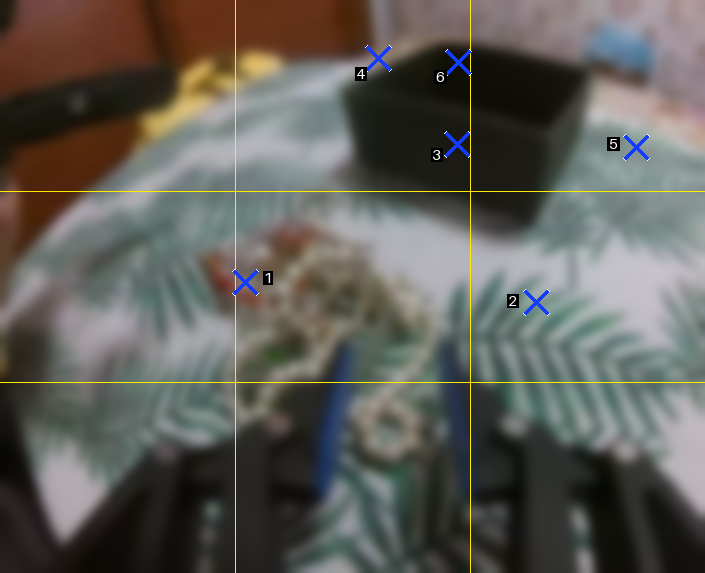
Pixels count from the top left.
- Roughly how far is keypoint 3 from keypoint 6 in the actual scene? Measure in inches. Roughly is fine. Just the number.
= 5
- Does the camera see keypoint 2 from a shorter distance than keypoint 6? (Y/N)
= Y
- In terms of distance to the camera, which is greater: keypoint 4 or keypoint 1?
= keypoint 4
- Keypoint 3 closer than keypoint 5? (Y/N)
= Y
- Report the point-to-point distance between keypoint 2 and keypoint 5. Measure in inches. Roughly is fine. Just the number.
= 7
